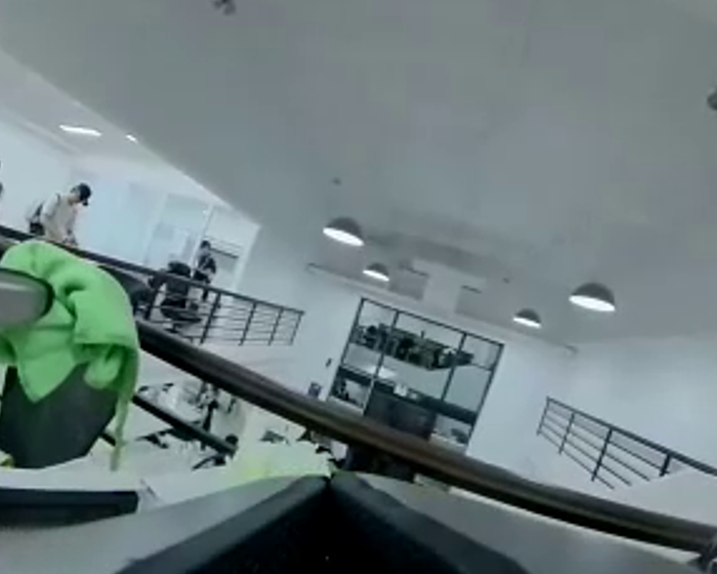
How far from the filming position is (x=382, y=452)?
0.925 metres

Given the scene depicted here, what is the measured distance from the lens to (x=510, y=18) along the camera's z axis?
2463mm

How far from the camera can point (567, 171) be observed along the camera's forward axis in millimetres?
4097

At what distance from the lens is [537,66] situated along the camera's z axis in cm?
283.8

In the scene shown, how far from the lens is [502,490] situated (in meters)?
0.868

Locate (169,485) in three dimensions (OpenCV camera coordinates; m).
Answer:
(-0.221, 0.236, 0.385)

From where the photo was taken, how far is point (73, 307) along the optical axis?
0.659ft

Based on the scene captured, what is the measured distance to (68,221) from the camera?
152.16 inches

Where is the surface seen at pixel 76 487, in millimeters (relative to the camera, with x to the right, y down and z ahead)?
(-294, 213, 309)

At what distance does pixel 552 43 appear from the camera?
2.549 m

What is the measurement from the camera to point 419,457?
916 mm

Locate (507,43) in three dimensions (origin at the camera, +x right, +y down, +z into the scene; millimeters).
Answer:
(1238, -1974, 2713)

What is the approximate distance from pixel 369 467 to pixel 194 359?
1.935ft
